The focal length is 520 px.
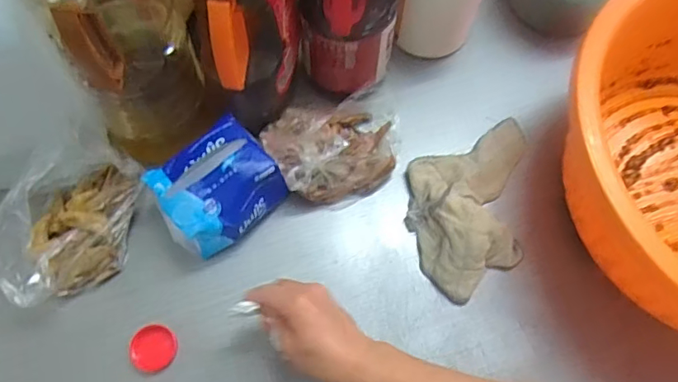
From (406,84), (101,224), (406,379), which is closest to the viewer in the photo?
(406,379)

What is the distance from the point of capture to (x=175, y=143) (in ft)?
1.921

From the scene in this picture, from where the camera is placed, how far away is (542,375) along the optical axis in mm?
521

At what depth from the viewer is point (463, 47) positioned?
0.679 meters

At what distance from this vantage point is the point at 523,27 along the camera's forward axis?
2.374ft

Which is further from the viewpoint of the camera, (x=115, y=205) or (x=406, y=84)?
(x=406, y=84)

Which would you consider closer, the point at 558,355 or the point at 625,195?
the point at 625,195

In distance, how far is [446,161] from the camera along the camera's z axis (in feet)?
1.979

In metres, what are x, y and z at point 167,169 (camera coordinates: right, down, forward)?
(-0.175, -0.022, 0.525)

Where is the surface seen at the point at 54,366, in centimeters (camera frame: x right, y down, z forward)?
(-28.0, 17.2, 50.6)

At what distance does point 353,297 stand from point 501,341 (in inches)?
6.25

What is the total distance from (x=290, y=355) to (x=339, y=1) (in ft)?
1.071

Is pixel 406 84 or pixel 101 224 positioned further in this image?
pixel 406 84

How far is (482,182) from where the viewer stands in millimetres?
587

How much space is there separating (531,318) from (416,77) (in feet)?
1.029

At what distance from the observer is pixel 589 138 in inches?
17.54

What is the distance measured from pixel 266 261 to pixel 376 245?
0.121m

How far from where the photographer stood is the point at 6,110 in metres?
0.461

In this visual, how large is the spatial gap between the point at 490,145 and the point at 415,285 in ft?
0.624

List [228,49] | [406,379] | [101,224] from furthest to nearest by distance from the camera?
[101,224] > [228,49] > [406,379]

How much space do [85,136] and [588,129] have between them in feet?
1.553

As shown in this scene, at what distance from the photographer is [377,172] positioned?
57.6 centimetres

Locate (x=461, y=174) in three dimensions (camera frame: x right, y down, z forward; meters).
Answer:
(0.139, -0.019, 0.588)
